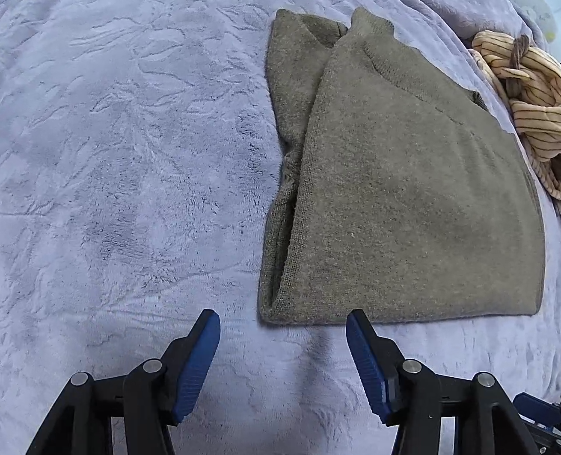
The z-distance from the camera to the spot at (341, 104) is 6 in.
The camera sees the spot at (80, 310) at a depth of 4 in.
The actual distance between the spot at (341, 104) and the spot at (169, 355) is close to 7 in.
